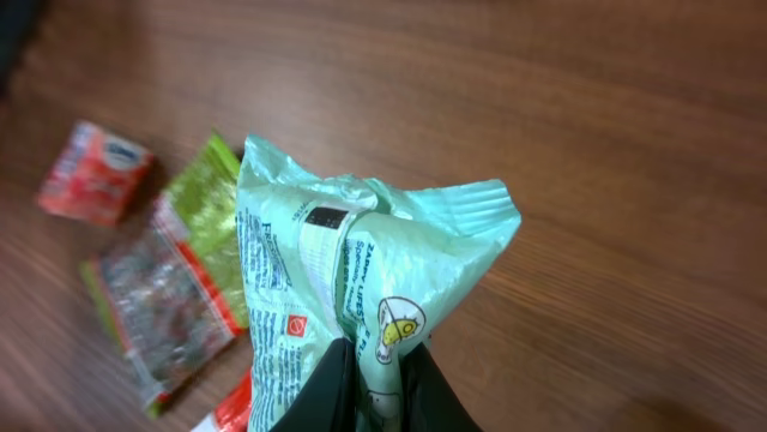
<question>For the teal packet at (368,253) to reach the small red packet at (102,163), which depth direction relative to the camera is needed: farther or closer?</question>
<answer>Farther.</answer>
<question>Regarding the picture, is the small red packet at (102,163) down or up from the teal packet at (368,253)?</question>
<answer>Up.</answer>
<question>is the robot's gripper to the right of the small red packet at (102,163)?</question>
<answer>Yes.</answer>
<question>To get to the small red packet at (102,163) in this view, which way must the teal packet at (368,253) slide, left or right?</question>
<answer>Left.</answer>
